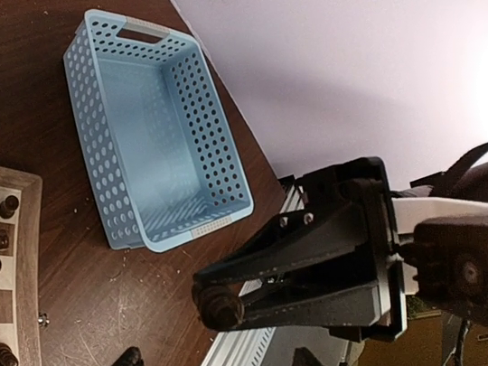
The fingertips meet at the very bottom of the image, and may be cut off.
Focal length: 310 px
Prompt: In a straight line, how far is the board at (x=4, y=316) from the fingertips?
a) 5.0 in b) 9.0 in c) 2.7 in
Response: b)

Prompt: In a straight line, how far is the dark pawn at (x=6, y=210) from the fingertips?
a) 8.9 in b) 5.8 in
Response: a)

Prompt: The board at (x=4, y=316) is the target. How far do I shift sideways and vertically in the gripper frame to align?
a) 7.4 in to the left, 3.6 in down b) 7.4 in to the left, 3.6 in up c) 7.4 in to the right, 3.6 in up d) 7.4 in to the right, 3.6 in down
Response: a)

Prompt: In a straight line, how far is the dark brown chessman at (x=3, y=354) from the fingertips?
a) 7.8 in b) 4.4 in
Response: a)

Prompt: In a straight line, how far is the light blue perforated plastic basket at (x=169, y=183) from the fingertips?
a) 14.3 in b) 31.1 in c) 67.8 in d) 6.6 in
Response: a)

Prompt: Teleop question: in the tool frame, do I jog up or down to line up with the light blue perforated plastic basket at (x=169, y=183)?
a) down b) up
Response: a)

